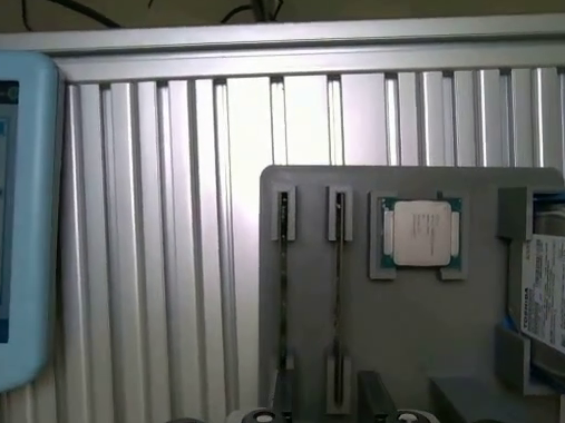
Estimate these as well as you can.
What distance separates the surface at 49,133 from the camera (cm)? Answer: The camera is 27.6 centimetres from the surface at 49,133.
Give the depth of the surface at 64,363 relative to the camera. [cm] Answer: 30.6 centimetres.
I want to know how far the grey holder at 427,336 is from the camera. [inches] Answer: It's roughly 11.6 inches from the lens.
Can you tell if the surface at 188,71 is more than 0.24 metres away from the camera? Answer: yes
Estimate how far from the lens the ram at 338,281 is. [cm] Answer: Maybe 29.4 centimetres.
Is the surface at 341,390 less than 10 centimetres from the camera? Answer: no
